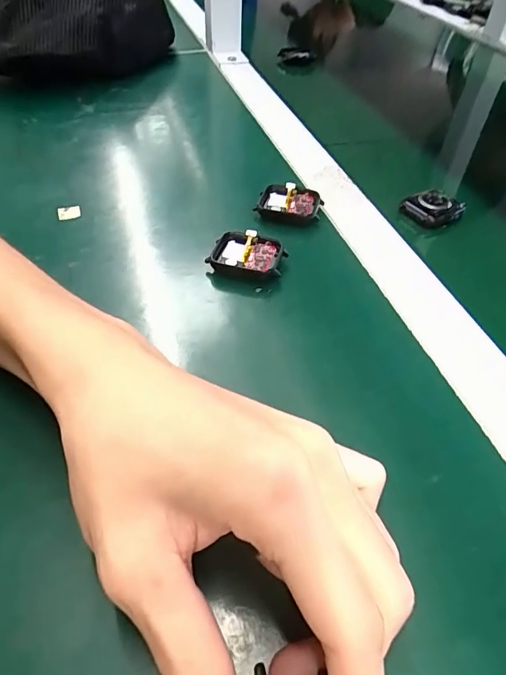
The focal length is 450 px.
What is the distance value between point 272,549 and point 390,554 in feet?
0.15

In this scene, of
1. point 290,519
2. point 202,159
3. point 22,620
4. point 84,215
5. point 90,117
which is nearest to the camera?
point 290,519

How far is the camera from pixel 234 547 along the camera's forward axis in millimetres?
178

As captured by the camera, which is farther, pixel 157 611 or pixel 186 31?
pixel 186 31

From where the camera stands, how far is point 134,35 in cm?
54.9

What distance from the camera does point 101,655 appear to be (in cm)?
15.1

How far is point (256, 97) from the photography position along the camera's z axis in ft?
1.93

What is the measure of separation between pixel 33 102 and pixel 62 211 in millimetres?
217

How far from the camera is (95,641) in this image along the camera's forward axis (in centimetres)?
15.3

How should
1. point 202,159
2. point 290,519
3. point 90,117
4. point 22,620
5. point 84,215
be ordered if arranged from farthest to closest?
point 202,159, point 90,117, point 84,215, point 22,620, point 290,519

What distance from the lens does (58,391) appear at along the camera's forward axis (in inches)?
6.54

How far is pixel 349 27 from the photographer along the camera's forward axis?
70.03 inches

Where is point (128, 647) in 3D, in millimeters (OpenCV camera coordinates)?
(-42, 105, 151)

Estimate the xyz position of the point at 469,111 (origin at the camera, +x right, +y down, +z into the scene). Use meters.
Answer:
(0.360, -0.376, 0.743)

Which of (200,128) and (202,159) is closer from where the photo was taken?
(200,128)

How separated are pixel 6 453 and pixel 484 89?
0.83 meters

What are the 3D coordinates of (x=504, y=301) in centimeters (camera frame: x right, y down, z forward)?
(72.1, -10.4, 128.2)

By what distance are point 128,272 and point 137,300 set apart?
2.7 centimetres

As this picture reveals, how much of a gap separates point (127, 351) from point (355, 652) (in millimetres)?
125

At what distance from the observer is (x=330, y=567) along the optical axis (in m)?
0.12

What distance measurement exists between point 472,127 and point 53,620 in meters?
0.88

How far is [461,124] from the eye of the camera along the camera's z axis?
76.8cm

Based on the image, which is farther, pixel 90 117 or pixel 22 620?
pixel 90 117
